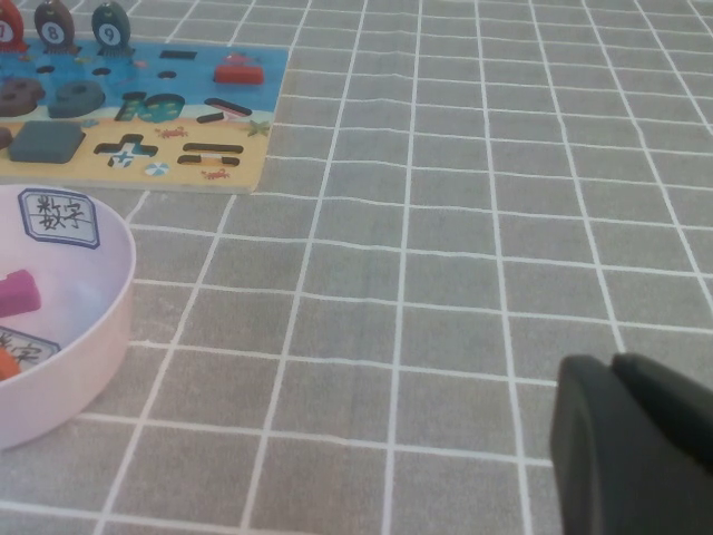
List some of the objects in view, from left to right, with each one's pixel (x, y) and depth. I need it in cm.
- dark gray puzzle piece: [37, 142], 39.8 cm
- dark gray puzzle piece: [75, 99], 43.6 cm
- wooden puzzle board: [163, 122], 42.8 cm
- orange block: [223, 74], 47.1 cm

